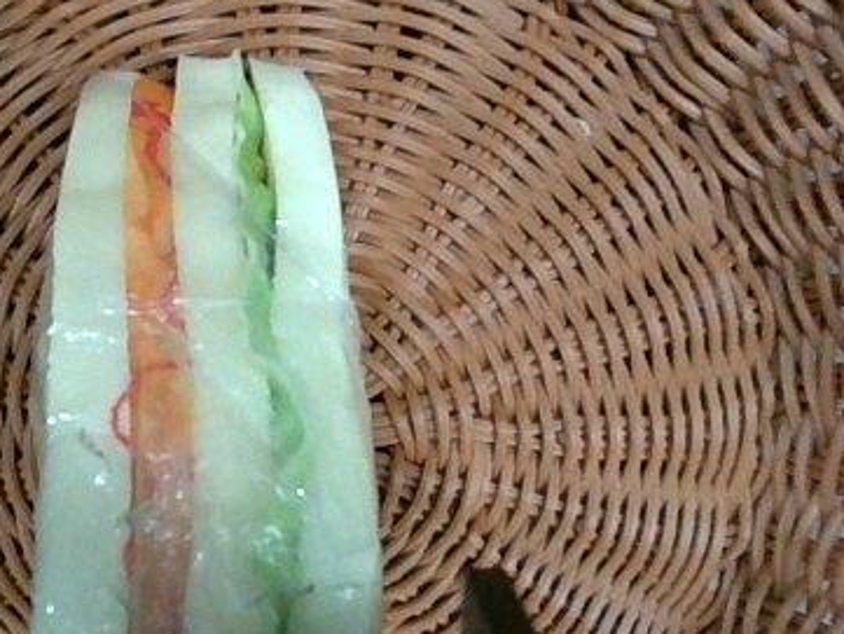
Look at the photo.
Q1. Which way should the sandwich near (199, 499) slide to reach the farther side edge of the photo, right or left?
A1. Right

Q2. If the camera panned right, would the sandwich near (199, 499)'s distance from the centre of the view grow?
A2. Yes

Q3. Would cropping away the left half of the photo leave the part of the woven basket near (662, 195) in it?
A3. Yes

